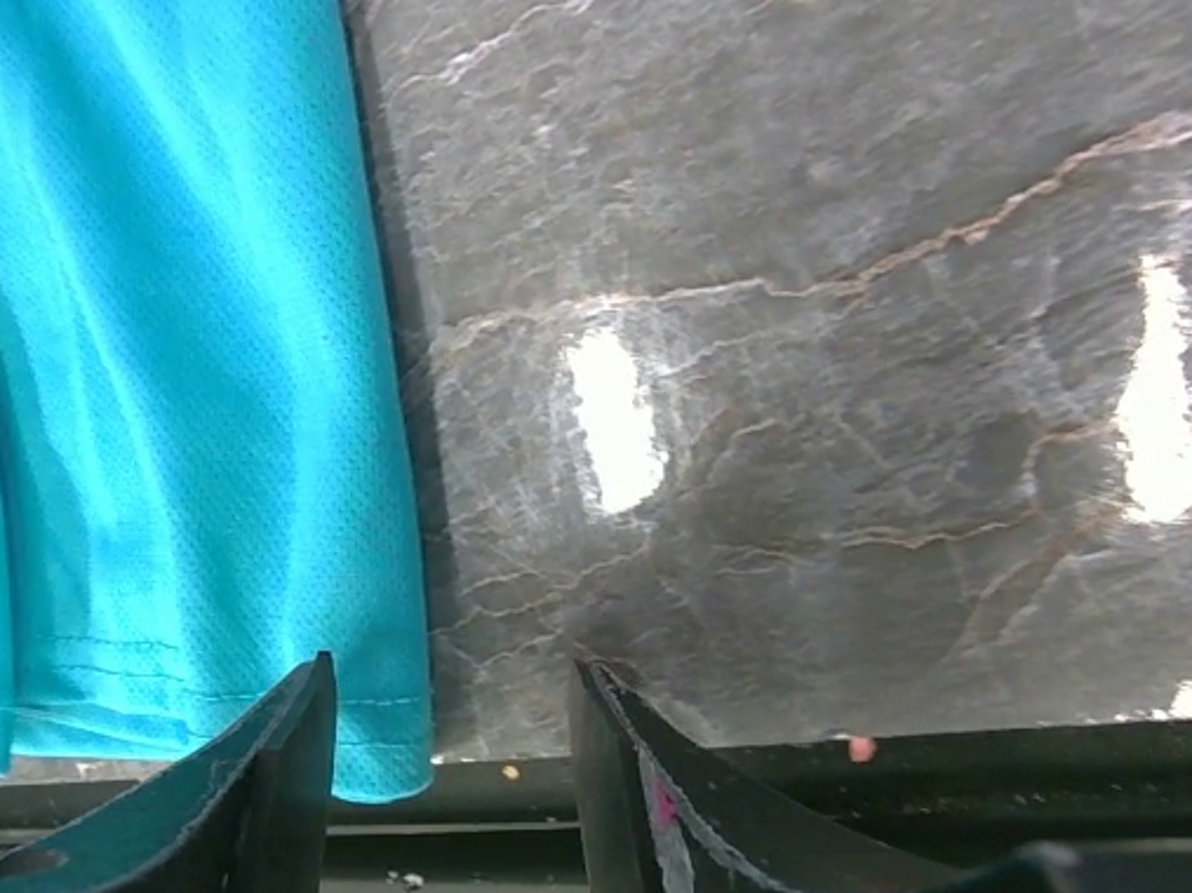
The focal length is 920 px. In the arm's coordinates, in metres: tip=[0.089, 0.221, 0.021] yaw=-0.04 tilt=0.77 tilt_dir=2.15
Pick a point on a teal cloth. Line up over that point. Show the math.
Teal cloth: pixel (71, 450)
Going straight down, the gripper lands at: (493, 657)
Error right in the image ≈ -0.097 m
Error up in the image ≈ 0.031 m
Image right, in the arm's axes = (cos(yaw), sin(yaw)) = (cos(-0.04), sin(-0.04)) = (0.999, -0.040)
Image up, in the arm's axes = (-sin(yaw), cos(yaw)) = (0.040, 0.999)
Move = error right × image right + error up × image up = -0.097 × (0.999, -0.040) + 0.031 × (0.040, 0.999) = (-0.096, 0.035) m
New position = tip + move = (0.089, 0.221) + (-0.096, 0.035) = (-0.007, 0.256) m
Length of the move = √((-0.096)² + 0.035²) = 0.102 m
Lined up before moving (within 0.02 m)? 0.102 ≥ 0.02, so no
